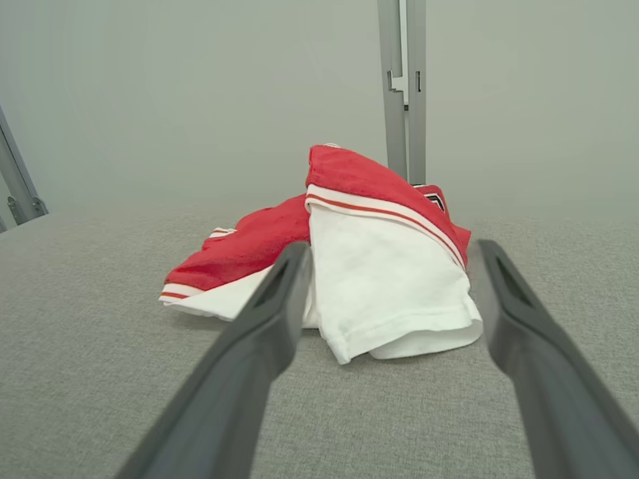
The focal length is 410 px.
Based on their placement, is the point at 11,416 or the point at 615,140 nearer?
the point at 11,416

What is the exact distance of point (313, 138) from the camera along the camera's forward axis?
2.710ft

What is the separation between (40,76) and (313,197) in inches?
38.70

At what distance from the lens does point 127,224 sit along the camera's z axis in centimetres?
56.1

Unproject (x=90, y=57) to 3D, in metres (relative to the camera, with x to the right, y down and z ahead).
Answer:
(-0.487, -0.393, 0.916)

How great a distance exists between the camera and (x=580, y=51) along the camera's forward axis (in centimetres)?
58.2

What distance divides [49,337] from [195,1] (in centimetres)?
67.3

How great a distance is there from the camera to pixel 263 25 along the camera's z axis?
2.477 ft

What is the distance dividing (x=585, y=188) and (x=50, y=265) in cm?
80.8

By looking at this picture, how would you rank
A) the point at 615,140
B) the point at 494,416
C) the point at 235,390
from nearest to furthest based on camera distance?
the point at 235,390, the point at 494,416, the point at 615,140

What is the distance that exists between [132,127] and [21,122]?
0.33 m

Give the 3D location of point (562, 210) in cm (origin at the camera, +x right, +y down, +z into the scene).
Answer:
(45.6, -5.4, 70.4)

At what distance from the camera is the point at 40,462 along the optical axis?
26.5 centimetres

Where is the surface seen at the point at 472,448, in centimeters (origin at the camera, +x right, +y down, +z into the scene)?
(8.3, 11.5, 21.6)

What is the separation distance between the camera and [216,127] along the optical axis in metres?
0.89

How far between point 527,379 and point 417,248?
0.762 feet

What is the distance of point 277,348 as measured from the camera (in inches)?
3.39

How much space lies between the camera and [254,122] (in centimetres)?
85.6

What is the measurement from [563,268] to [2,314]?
0.51 meters

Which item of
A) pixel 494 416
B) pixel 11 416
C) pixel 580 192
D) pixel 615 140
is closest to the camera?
pixel 494 416

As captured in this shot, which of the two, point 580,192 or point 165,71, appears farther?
point 165,71

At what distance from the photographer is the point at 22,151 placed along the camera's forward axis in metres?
1.12

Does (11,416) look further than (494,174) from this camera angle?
No
